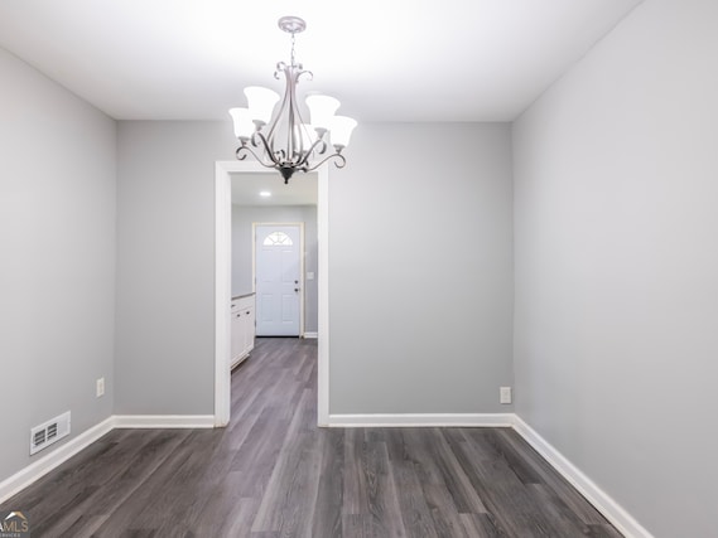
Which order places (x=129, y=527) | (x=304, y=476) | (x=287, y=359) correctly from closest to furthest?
(x=129, y=527) → (x=304, y=476) → (x=287, y=359)

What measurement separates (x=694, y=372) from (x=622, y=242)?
25.6 inches

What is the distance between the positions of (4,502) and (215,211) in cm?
212

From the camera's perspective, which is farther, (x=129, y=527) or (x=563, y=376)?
(x=563, y=376)

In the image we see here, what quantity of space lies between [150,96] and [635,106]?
2837 millimetres

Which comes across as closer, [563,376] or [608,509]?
[608,509]

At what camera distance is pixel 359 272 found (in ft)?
10.3

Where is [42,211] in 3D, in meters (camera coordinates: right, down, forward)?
(-1.92, -0.35, 2.39)

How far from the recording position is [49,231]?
2.45 meters

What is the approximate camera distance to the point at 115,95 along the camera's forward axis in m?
2.67

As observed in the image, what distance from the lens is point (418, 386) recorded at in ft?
10.4

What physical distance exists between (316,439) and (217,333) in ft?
3.64

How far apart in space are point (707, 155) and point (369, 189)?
2065mm

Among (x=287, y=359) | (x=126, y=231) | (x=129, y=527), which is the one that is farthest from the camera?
(x=287, y=359)

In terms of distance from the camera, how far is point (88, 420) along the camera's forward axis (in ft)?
9.26

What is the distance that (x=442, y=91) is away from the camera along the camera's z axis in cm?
263

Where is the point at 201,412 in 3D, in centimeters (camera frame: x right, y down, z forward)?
(-124, 113, 311)

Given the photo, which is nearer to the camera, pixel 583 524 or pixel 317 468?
pixel 583 524

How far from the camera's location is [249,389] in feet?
13.3

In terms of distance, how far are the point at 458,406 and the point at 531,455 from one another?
25.1 inches

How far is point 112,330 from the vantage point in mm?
3075

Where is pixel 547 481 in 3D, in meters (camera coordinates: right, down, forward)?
(1.09, 1.24, 2.33)

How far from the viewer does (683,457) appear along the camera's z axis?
62.4 inches
